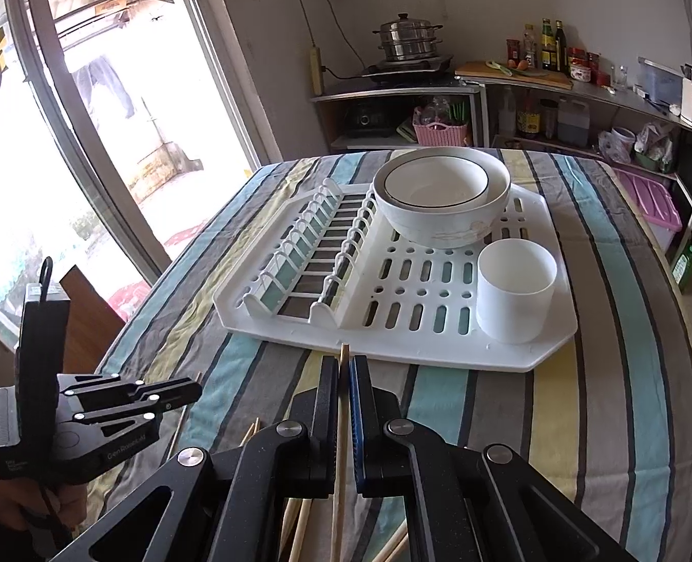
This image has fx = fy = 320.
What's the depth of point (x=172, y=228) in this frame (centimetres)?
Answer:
227.1 cm
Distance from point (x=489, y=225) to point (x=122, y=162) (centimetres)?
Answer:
357.1 cm
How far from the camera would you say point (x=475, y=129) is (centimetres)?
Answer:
103.2 cm
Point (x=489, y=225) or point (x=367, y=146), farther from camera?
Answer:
point (x=367, y=146)
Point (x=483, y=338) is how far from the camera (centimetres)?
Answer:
24.8 cm
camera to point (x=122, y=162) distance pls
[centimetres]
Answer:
254.7 cm
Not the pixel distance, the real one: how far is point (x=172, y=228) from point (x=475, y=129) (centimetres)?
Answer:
227.0 cm
